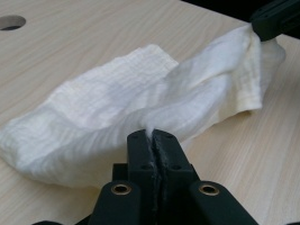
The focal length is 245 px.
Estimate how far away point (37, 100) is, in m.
0.269
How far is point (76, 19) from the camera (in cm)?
38.7
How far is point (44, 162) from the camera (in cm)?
19.8
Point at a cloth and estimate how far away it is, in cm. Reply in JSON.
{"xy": [126, 107], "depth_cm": 24.7}
